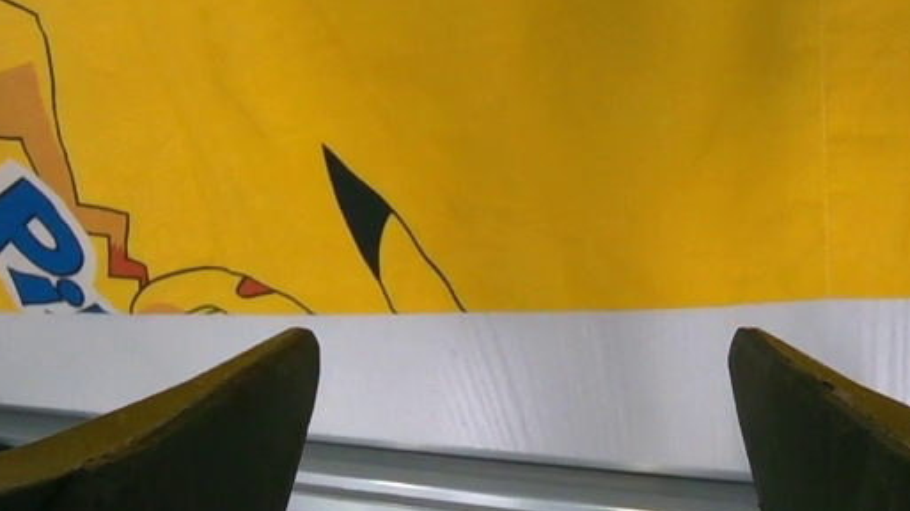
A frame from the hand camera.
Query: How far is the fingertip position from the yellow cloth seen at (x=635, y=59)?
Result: 4.1 in
